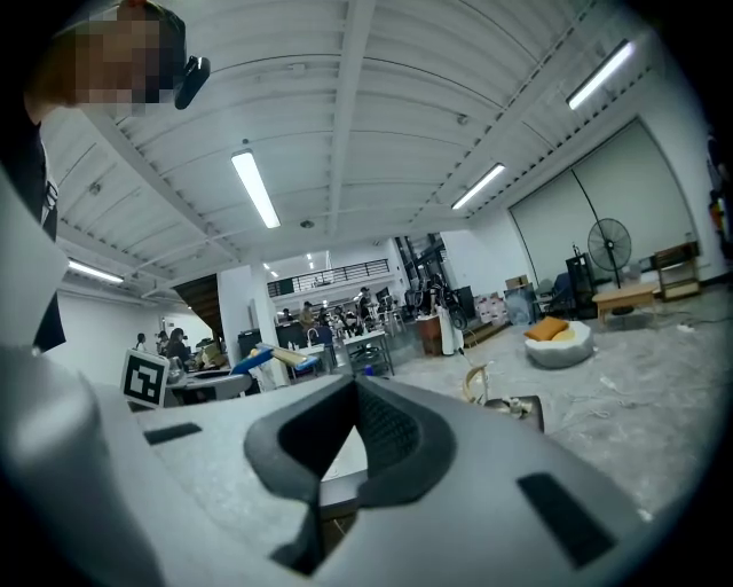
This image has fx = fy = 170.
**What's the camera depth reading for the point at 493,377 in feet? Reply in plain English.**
The distance between the lens and the point at 493,377 is 5.4 ft.

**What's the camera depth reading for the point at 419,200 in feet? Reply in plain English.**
The distance between the lens and the point at 419,200 is 9.5 ft.

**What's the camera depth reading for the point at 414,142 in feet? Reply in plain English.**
The distance between the lens and the point at 414,142 is 5.3 ft.

